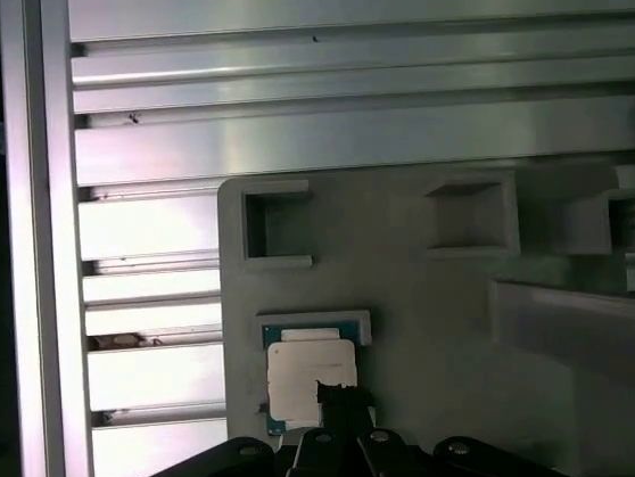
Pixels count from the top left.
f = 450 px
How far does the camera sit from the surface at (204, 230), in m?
0.240 m
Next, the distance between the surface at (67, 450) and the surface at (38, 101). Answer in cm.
18.6 cm
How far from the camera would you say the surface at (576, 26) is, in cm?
25.1 cm
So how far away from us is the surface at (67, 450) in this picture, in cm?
23.4 cm
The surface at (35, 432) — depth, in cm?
23.3 cm
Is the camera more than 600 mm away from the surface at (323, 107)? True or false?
false
